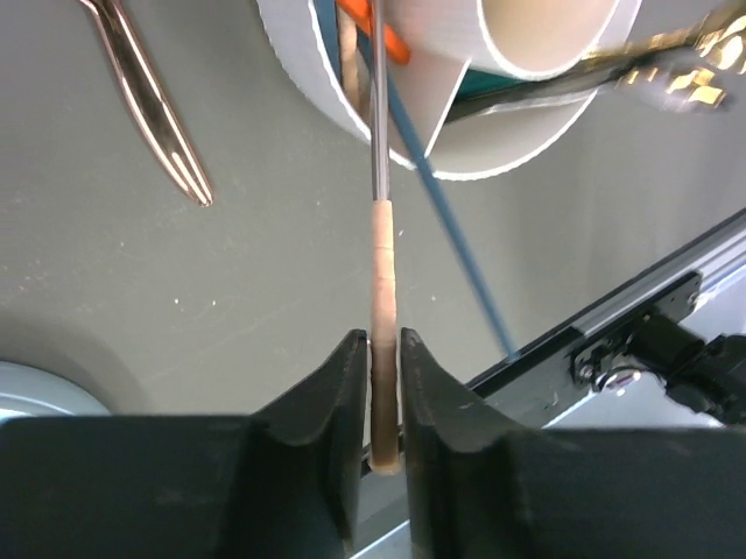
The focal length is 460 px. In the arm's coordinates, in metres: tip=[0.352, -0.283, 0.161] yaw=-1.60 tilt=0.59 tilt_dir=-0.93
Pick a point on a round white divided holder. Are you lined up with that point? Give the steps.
Round white divided holder: pixel (525, 40)
Spot straight below the gripper: (267, 206)
Error right in the image ~ 0.080 m
Error up in the image ~ 0.084 m
Image right, in the arm's axes = (cos(yaw), sin(yaw)) = (cos(-1.60), sin(-1.60)) = (-0.029, -1.000)
Image up, in the arm's axes = (-sin(yaw), cos(yaw)) = (1.000, -0.029)
Move = error right * image right + error up * image up = 0.080 * (-0.029, -1.000) + 0.084 * (1.000, -0.029) = (0.082, -0.082) m
Target = tip + move = (0.352, -0.283) + (0.082, -0.082) = (0.434, -0.365) m
Distance to move = sqrt(0.082**2 + (-0.082)**2) = 0.116 m
Lined up (within 0.02 m)? 0.116 >= 0.02, so no
